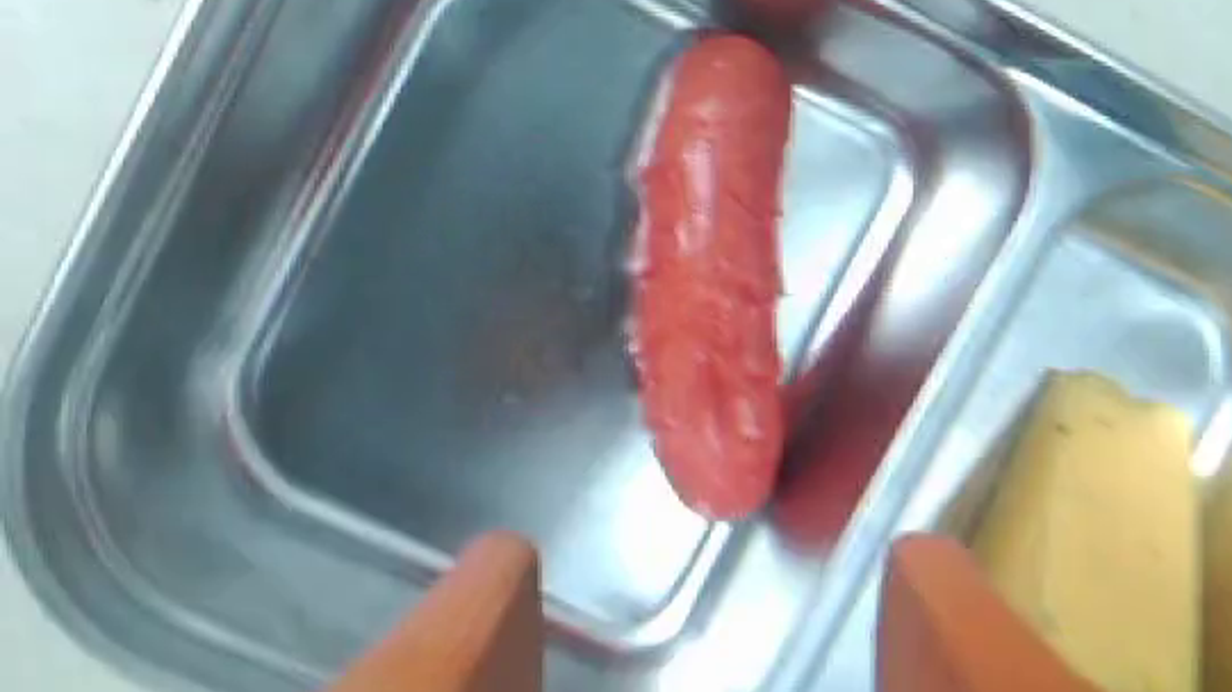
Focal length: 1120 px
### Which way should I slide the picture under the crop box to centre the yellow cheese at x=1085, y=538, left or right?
left

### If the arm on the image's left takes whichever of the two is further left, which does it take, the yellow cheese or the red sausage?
the red sausage

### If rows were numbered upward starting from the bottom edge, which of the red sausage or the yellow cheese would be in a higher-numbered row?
the red sausage

